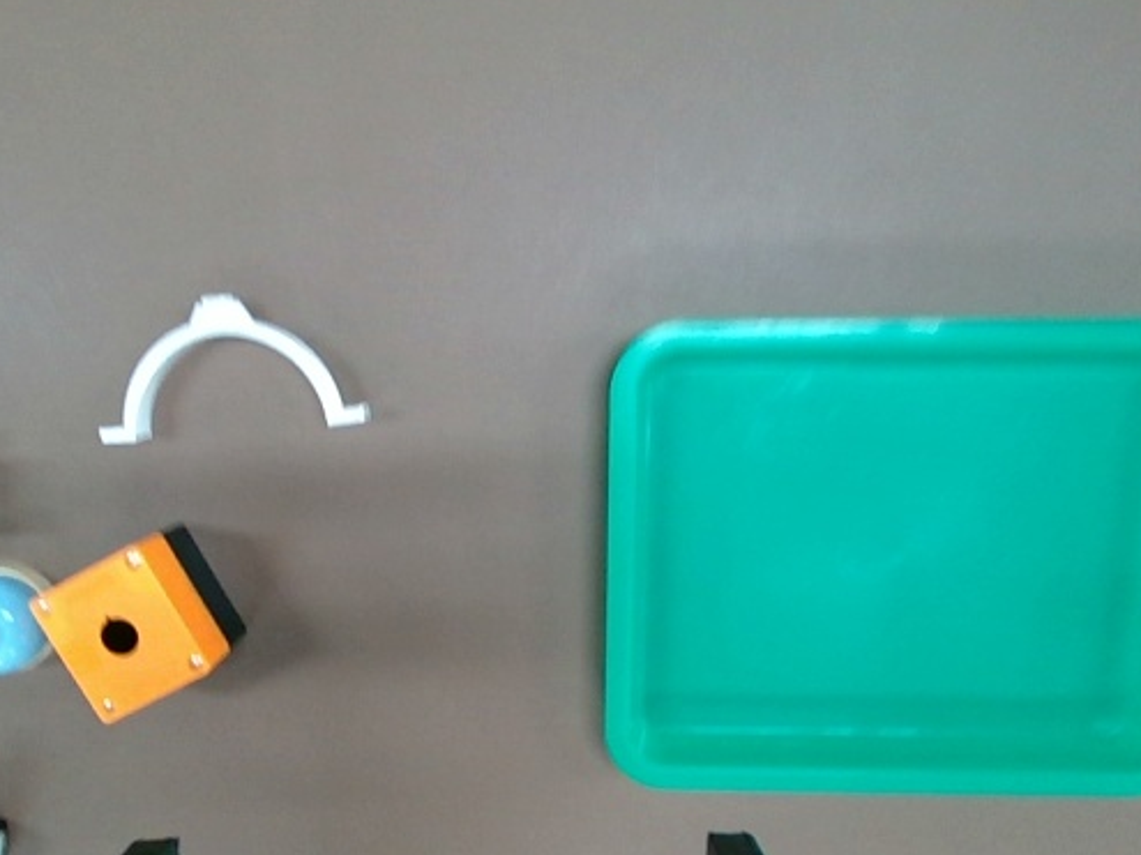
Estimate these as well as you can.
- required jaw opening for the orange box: 9 centimeters.
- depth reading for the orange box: 47 centimeters.
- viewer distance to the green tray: 51 centimeters.
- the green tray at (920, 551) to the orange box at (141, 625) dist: 43 centimeters.
